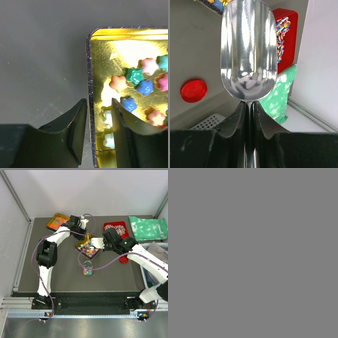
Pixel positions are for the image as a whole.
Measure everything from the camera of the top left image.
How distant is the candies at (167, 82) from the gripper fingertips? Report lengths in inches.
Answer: 4.1 inches
